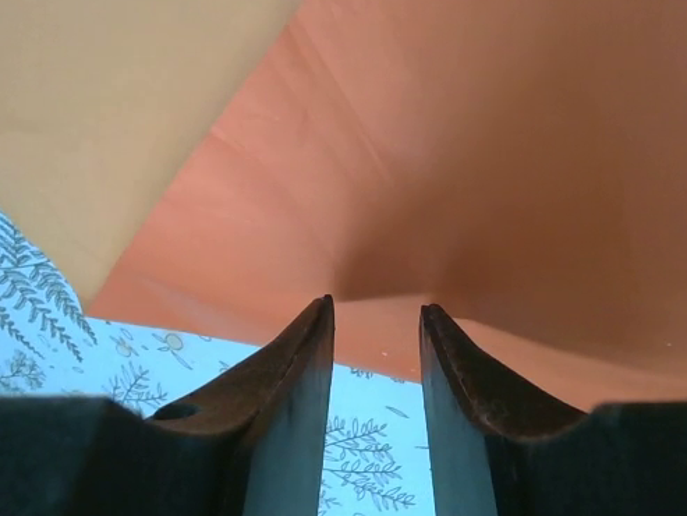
what is distance of the surface at (x=585, y=402) to the camera
I need it in cm. 15.8 cm
Between the surface at (x=64, y=377) and the surface at (x=530, y=318), what's closest to the camera? The surface at (x=530, y=318)
Does the surface at (x=18, y=31) appear closer to the camera than the surface at (x=512, y=159) in this picture? True or false? False
How far from the camera would you say the surface at (x=322, y=322) is in cm? 12.9 cm
what's the real distance the surface at (x=585, y=402) to the surface at (x=18, y=31)
I need it in cm. 22.7 cm
